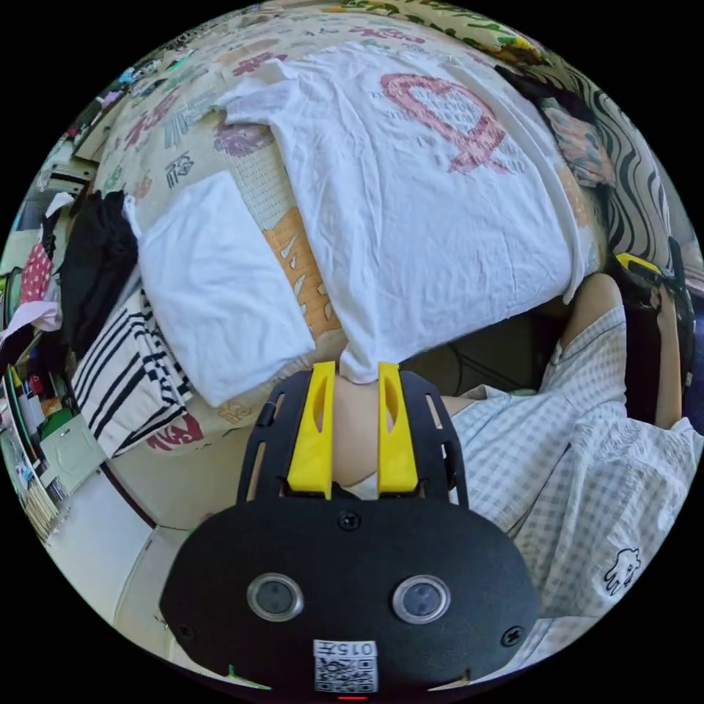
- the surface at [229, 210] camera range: 0.168 meters
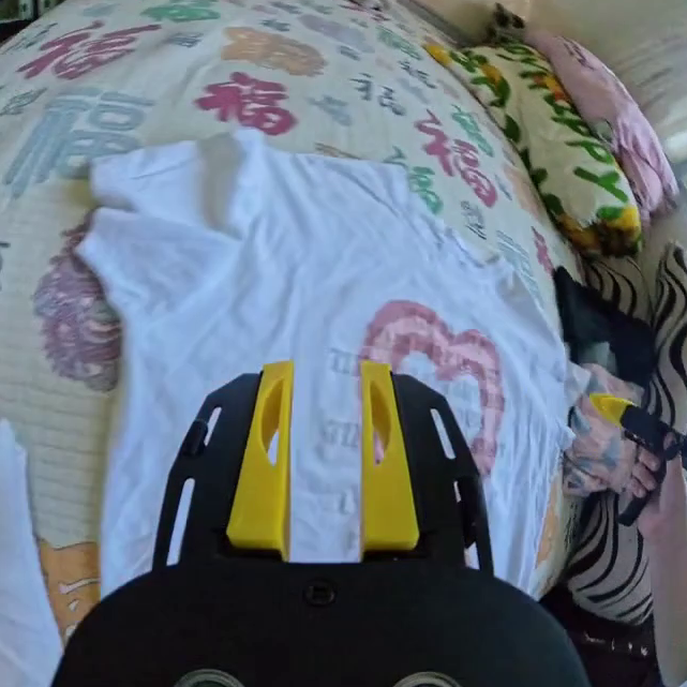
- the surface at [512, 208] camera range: 0.552 meters
